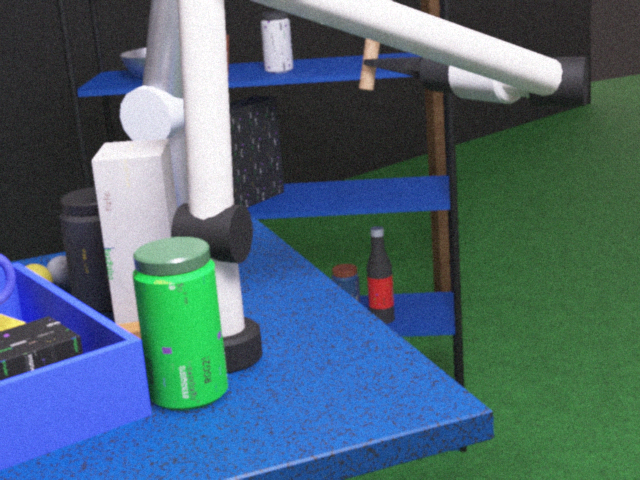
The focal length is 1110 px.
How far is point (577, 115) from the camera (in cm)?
590.0
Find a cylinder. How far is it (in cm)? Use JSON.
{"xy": [369, 70], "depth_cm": 153.1}
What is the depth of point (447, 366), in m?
3.118
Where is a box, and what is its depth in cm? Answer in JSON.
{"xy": [132, 210], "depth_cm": 116.0}
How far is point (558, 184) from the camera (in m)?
4.719
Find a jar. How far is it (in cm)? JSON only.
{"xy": [179, 323], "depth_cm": 99.2}
